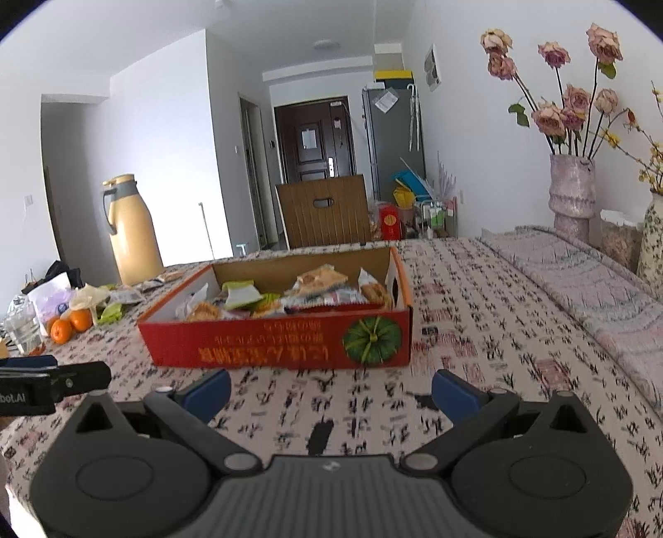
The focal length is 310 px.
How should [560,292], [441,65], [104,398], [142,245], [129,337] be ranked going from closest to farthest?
[104,398] → [560,292] → [129,337] → [142,245] → [441,65]

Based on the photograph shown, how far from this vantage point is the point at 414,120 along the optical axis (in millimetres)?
2640

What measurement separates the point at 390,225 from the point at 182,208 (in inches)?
82.56

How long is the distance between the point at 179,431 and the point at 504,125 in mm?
1460

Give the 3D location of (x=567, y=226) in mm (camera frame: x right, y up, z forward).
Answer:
(560, 175, 564)

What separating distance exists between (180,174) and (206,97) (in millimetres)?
807

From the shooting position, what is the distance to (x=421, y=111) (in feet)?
8.279

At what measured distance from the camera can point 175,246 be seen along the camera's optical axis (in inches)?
115.09

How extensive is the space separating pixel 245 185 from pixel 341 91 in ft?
7.476

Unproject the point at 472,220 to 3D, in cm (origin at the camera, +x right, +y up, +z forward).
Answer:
(83.8, 47.4, 167.6)

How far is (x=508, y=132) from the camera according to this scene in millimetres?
1006

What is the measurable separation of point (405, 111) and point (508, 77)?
8.458 feet

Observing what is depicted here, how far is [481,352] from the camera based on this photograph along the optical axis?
0.313 metres

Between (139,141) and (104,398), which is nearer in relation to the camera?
(104,398)

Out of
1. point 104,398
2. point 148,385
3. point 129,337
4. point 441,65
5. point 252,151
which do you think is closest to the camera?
point 104,398

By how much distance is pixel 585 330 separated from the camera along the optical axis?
30.4 cm

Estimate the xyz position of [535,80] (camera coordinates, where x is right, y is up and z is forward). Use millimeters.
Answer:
(685, 743, 670)

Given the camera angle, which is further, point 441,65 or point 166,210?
point 166,210

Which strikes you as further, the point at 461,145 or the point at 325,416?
the point at 461,145

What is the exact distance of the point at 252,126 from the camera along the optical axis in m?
3.644

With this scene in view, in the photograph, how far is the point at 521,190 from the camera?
101.3 centimetres

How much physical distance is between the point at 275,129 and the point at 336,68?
1.375 m

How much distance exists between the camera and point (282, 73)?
3.666m
